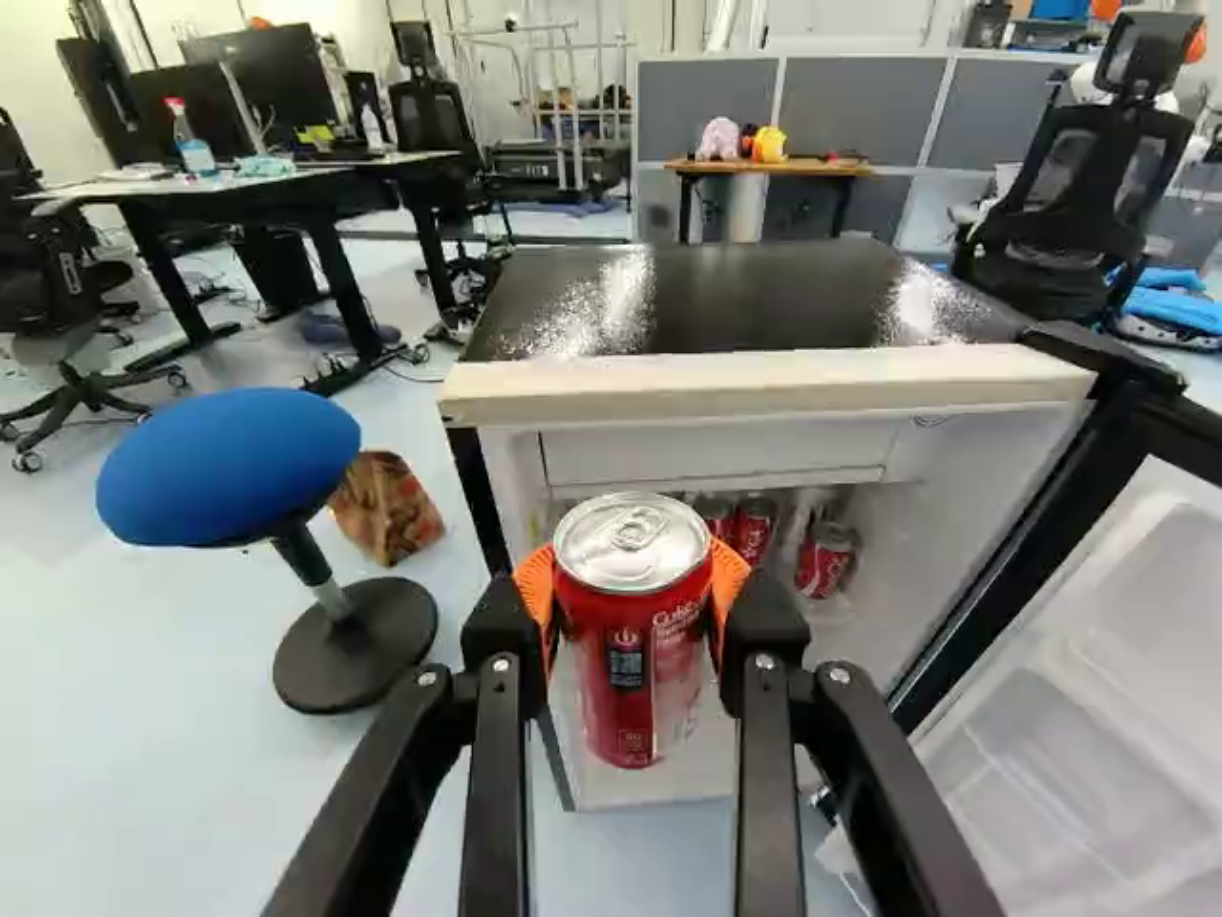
### What's the overall length of the red can?
a) 75.7 centimeters b) 11.5 centimeters c) 21.5 centimeters d) 40.3 centimeters
b

### What's the minimum gripper opening that fits around the red can?
a) 2.7 centimeters b) 4.7 centimeters
b

### Give the depth of the open fridge relative to the camera.
a) 11.8 centimeters b) 26.6 centimeters c) 17.7 centimeters d) 39.8 centimeters
d

